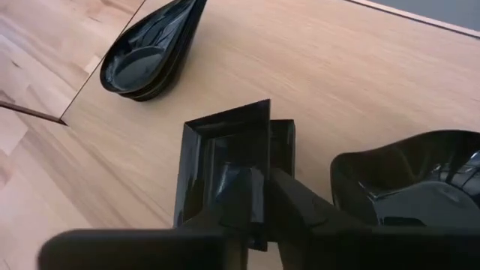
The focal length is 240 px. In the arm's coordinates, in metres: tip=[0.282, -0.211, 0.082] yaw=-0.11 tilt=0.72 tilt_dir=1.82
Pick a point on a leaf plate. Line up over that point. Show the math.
Leaf plate: at (405, 180)
Spot straight below the gripper: (278, 188)
Error right in the image ≈ 0.062 m
Error up in the image ≈ -0.001 m
Image right, in the arm's axes = (cos(yaw), sin(yaw)) = (cos(-0.11), sin(-0.11)) = (0.994, -0.110)
Image up, in the arm's axes = (-sin(yaw), cos(yaw)) = (0.110, 0.994)
Move = error right × image right + error up × image up = 0.062 × (0.994, -0.110) + (-0.001) × (0.110, 0.994) = (0.062, -0.008) m
Goal = tip + move = (0.282, -0.211) + (0.062, -0.008) = (0.344, -0.219) m
Length of the move = √(0.062² + (-0.008)²) = 0.063 m
Lined up to begin with (within 0.02 m)? 0.063 ≥ 0.02, so no
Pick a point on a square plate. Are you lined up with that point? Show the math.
Square plate: at (226, 160)
Spot straight below the gripper: (278, 188)
Error right in the image ≈ -0.021 m
Error up in the image ≈ 0.012 m
Image right, in the arm's axes = (cos(yaw), sin(yaw)) = (cos(-0.11), sin(-0.11)) = (0.994, -0.110)
Image up, in the arm's axes = (-sin(yaw), cos(yaw)) = (0.110, 0.994)
Move = error right × image right + error up × image up = -0.021 × (0.994, -0.110) + 0.012 × (0.110, 0.994) = (-0.020, 0.014) m
Goal = tip + move = (0.282, -0.211) + (-0.020, 0.014) = (0.262, -0.197) m
Length of the move = √((-0.020)² + 0.014²) = 0.024 m
Lined up (within 0.02 m)? 0.024 ≥ 0.02, so no
